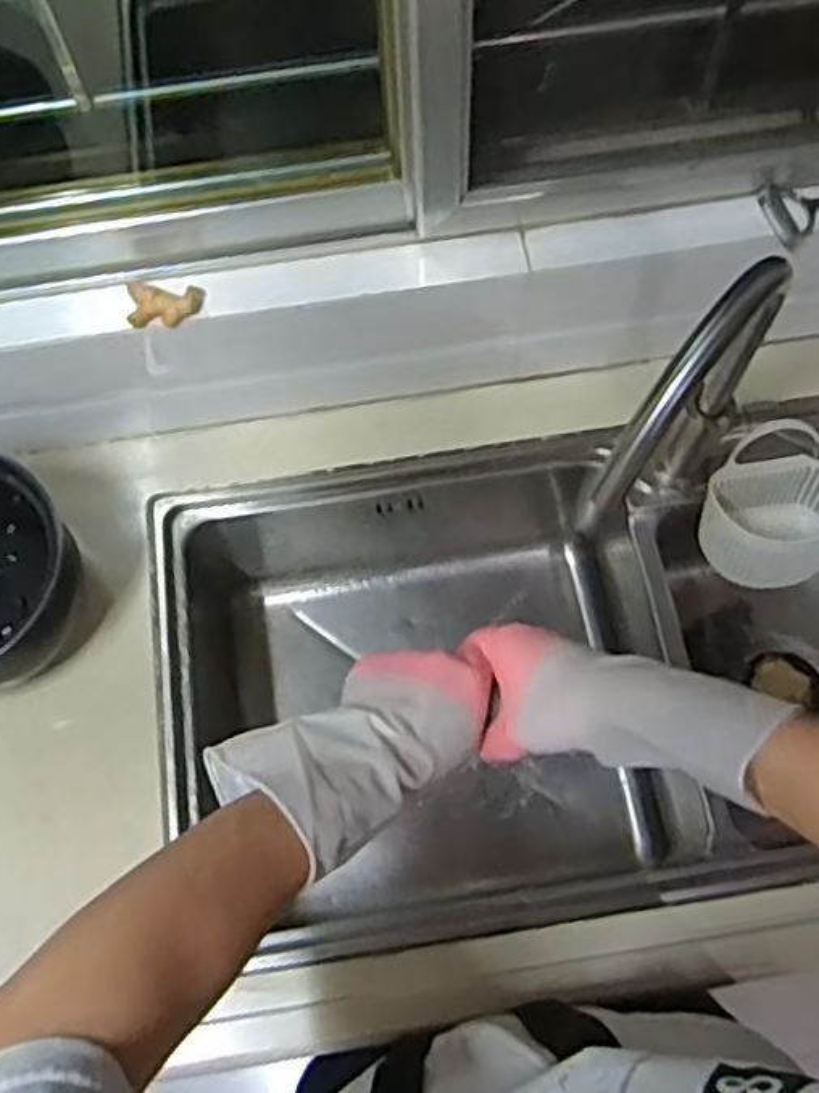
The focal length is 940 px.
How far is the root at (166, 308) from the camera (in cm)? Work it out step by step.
Endpoints: (129, 296), (206, 296)
Physical size ~ 6.4 cm
Size in the image = 206 - 129 = 77 px
Distance = focal length * physical size / size in the image = 940 * 6.4 / 77 = 78.1 cm
